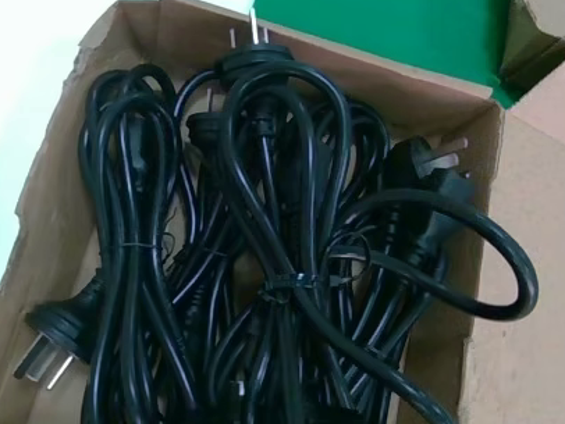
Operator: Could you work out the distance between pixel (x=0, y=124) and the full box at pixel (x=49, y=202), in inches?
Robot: About 2.9 in.
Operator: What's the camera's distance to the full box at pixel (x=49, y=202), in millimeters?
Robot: It's 239 mm away.
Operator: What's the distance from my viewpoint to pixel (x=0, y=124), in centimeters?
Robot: It's roughly 27.9 cm from the lens.
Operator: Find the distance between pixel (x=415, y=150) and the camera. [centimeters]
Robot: 28.9 cm from the camera.
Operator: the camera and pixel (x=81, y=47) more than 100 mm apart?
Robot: yes
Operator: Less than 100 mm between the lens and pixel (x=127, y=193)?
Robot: no
